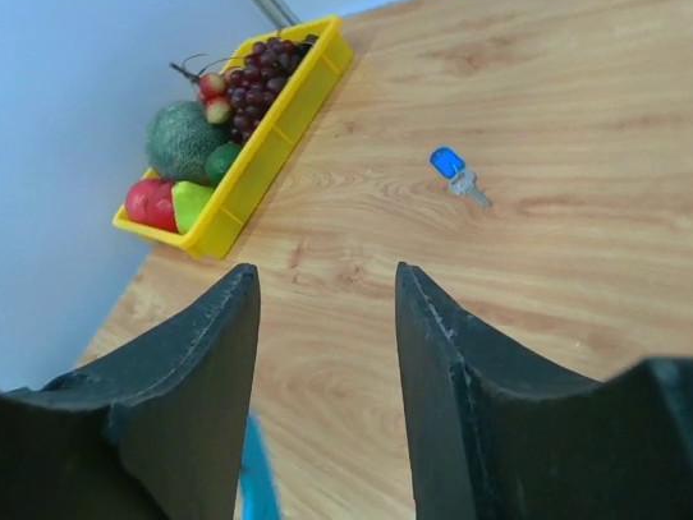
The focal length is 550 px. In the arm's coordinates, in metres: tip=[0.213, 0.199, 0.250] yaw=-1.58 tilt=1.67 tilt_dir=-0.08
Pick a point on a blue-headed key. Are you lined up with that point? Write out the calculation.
Blue-headed key: pixel (446, 162)
Going straight down, the gripper lands at: (594, 518)
Gap right in the picture ≈ -0.028 m
Gap up in the picture ≈ 0.310 m
Picture right, in the arm's axes = (cos(yaw), sin(yaw)) = (cos(-1.58), sin(-1.58)) = (-0.009, -1.000)
Picture up, in the arm's axes = (-sin(yaw), cos(yaw)) = (1.000, -0.009)
Move = gap right × picture right + gap up × picture up = -0.028 × (-0.009, -1.000) + 0.310 × (1.000, -0.009) = (0.310, 0.025) m
New position = tip + move = (0.213, 0.199) + (0.310, 0.025) = (0.523, 0.224) m
Distance to move = √(0.310² + 0.025²) = 0.311 m
Lined up (within 0.02 m)? 0.311 ≥ 0.02, so no
